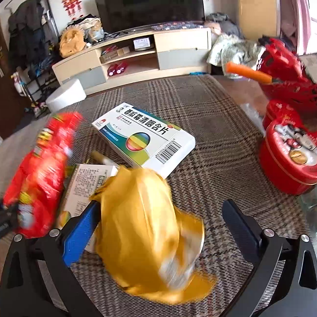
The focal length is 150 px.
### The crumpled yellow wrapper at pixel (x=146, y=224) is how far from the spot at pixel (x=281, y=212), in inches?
approx. 6 inches

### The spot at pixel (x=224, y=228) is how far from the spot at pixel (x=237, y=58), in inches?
approx. 55 inches

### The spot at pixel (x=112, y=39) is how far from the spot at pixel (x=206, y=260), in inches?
approx. 62 inches

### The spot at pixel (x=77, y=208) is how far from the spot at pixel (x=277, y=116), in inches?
approx. 11 inches

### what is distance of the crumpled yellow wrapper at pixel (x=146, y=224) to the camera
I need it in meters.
approx. 0.08 meters

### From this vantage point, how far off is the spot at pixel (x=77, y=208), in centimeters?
approx. 13 centimeters

